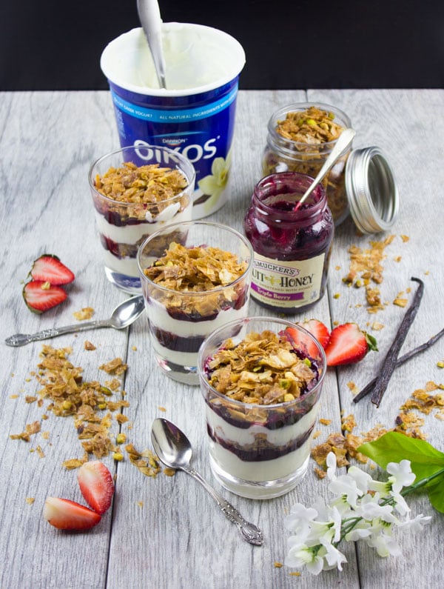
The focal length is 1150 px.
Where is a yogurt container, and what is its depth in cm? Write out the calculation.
Position in the image: (180, 102)
Opposite edges: (140, 28), (223, 203)
Apparent size = √((223 - 140)² + (203 - 28)²) = 194 px
Actual size ≈ 15.5 cm
Distance = focal length × actual size / apparent size = 1150 × 15.5 / 194 = 91.9 cm
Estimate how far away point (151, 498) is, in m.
0.74
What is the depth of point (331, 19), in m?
1.08
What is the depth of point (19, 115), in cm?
107.3
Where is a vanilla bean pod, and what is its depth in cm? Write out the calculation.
Position in the image: (397, 346)
Opposite edges: (374, 404), (422, 281)
Apparent size = √((422 - 374)² + (404 - 281)²) = 132 px
Actual size ≈ 9.4 cm
Distance = focal length × actual size / apparent size = 1150 × 9.4 / 132 = 81.9 cm
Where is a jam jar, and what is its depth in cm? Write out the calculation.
Position in the image: (289, 241)
Opposite edges: (288, 172), (291, 313)
Apparent size = √((291 - 288)² + (313 - 172)²) = 141 px
Actual size ≈ 10.2 cm
Distance = focal length × actual size / apparent size = 1150 × 10.2 / 141 = 83.2 cm
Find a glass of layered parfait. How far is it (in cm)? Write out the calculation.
Position in the image: (260, 403)
Opposite edges: (258, 498), (263, 317)
Apparent size = √((263 - 258)² + (498 - 317)²) = 181 px
Actual size ≈ 11.2 cm
Distance = focal length × actual size / apparent size = 1150 × 11.2 / 181 = 71.2 cm
